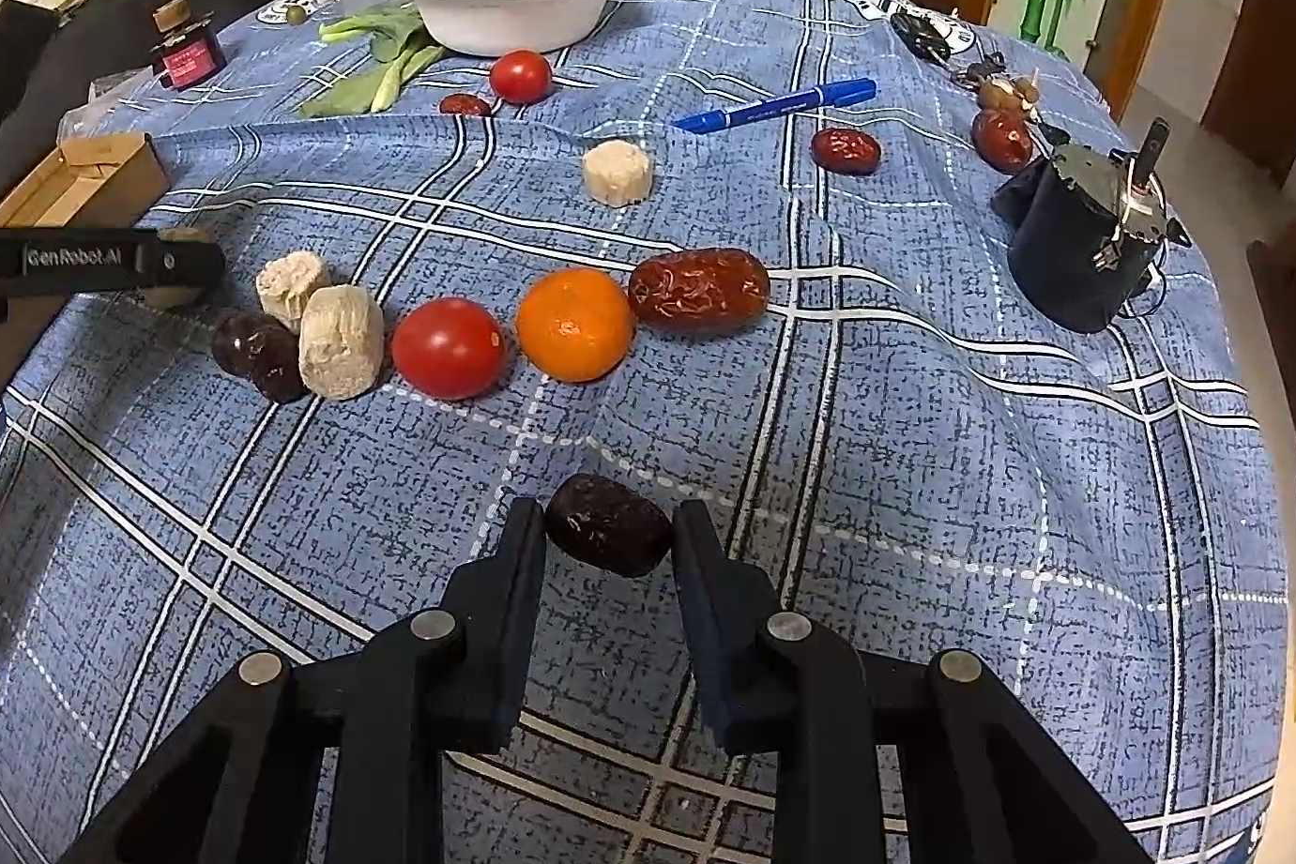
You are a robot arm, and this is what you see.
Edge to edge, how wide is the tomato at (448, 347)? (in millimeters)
Approximately 31 millimeters
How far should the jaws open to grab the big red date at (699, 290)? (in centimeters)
Approximately 2.4 centimeters
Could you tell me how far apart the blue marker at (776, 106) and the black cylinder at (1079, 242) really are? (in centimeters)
Approximately 16.2 centimeters
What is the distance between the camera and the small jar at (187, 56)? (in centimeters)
Approximately 36.9 centimeters
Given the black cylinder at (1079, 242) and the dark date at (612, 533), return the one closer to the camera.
The dark date
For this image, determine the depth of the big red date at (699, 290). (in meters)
Approximately 0.157 meters
